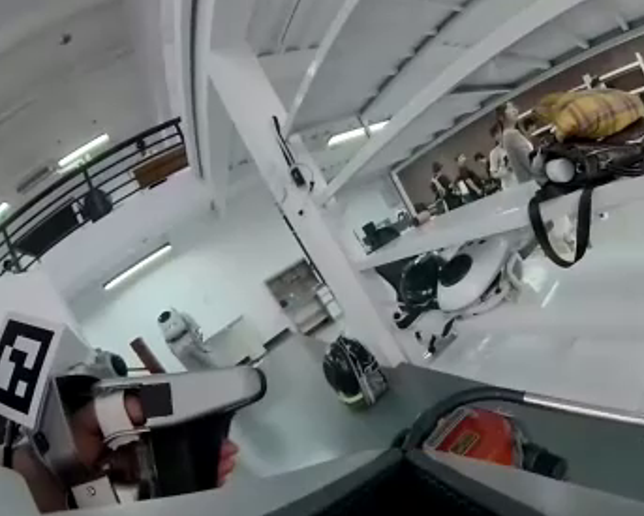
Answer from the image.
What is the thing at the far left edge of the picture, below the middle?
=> It is a white panel with a black-and-white square marker printed on it.
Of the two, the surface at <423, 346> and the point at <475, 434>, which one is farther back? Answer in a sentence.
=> The surface at <423, 346> lies farther out.
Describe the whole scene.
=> This is a tilted view of a large indoor space with white walls, white beams and bright strip lights, and a balcony with a dark railing at the upper left. A white surface on the right holds a yellow patterned item and some dark things, with several people in the background. Part of a device with a hand on it is in the lower left, and an orange-red object sits near the bottom right.
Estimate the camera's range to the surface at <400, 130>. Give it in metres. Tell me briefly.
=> Roughly 0.93 m from the viewpoint.
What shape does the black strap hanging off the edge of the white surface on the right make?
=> A long U-shaped loop.
